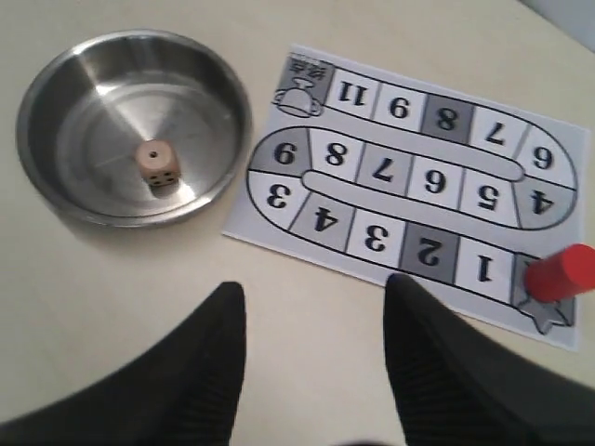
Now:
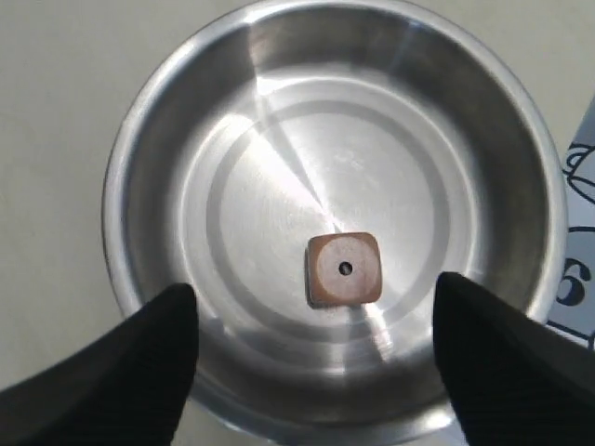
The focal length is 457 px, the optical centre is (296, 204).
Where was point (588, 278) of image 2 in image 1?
[295, 149]
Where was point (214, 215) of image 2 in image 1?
[85, 155]
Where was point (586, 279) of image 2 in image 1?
[294, 150]
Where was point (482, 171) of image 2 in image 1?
[228, 107]
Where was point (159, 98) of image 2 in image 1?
[41, 93]
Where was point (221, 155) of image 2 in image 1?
[85, 126]
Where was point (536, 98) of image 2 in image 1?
[255, 72]
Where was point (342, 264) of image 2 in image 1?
[151, 152]
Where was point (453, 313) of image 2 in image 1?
on the gripper
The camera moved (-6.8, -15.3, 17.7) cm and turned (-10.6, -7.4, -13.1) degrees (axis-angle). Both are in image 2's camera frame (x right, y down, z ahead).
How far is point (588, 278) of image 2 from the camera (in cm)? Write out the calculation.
Same point in image 1: (295, 149)
Lens distortion: small
Corrected for the turn = (295, 149) rotated by (10.6, 7.4, 13.1) degrees = (378, 68)
Parallax in x = 378 − 588 = -210 px
Pixels from centre = 378 − 296 = 82 px
Depth = (focal length × move right − pixels from centre × move ahead) ÷ parallax = (457 × (-6.8) − 82 × 17.7) ÷ (-210) = (-3107.6 − 1451.4) ÷ (-210) = -4559 ÷ (-210) = 21.7 cm
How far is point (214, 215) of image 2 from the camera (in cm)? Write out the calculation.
Same point in image 1: (85, 155)
Lens distortion: small
Corrected for the turn = (85, 155) rotated by (10.6, 7.4, 13.1) degrees = (171, 31)
Parallax in y = 31 − 215 = -184 px
Pixels from centre = 31 − 204 = -173 px
Depth = (focal length × move down − pixels from centre × move ahead) ÷ parallax = (457 × (-15.3) − (-173) × 17.7) ÷ (-184) = (-6992.1 − (-3062.1)) ÷ (-184) = -3930 ÷ (-184) = 21.4 cm
